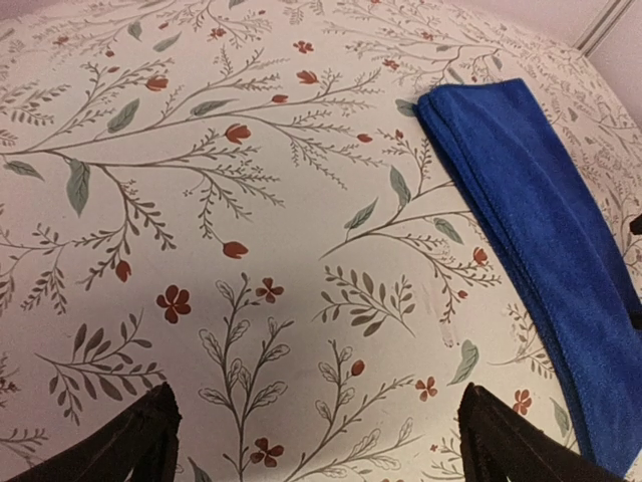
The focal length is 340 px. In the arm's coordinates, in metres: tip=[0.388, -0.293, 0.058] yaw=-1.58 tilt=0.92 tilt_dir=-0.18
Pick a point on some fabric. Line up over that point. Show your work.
Fabric: at (242, 133)
Going straight down, the gripper lands at: (293, 403)
Error right in the image ≈ -0.035 m
Error up in the image ≈ 0.147 m
Image right, in the arm's axes = (cos(yaw), sin(yaw)) = (cos(-1.58), sin(-1.58)) = (-0.009, -1.000)
Image up, in the arm's axes = (-sin(yaw), cos(yaw)) = (1.000, -0.009)
Move = error right · image right + error up · image up = -0.035 · (-0.009, -1.000) + 0.147 · (1.000, -0.009) = (0.147, 0.034) m
Goal = tip + move = (0.388, -0.293) + (0.147, 0.034) = (0.535, -0.259) m
Distance to move = √(0.147² + 0.034²) = 0.151 m
Lined up before moving (within 0.02 m)? 0.151 ≥ 0.02, so no
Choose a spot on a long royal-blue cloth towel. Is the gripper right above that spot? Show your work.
Long royal-blue cloth towel: at (509, 165)
Going straight down, the gripper lands at: (293, 403)
Error right in the image ≈ 0.153 m
Error up in the image ≈ 0.150 m
Image right, in the arm's axes = (cos(yaw), sin(yaw)) = (cos(-1.58), sin(-1.58)) = (-0.009, -1.000)
Image up, in the arm's axes = (-sin(yaw), cos(yaw)) = (1.000, -0.009)
Move = error right · image right + error up · image up = 0.153 · (-0.009, -1.000) + 0.150 · (1.000, -0.009) = (0.149, -0.154) m
Goal = tip + move = (0.388, -0.293) + (0.149, -0.154) = (0.537, -0.447) m
Distance to move = √(0.149² + (-0.154)²) = 0.214 m
Lined up (within 0.02 m)? 0.214 ≥ 0.02, so no
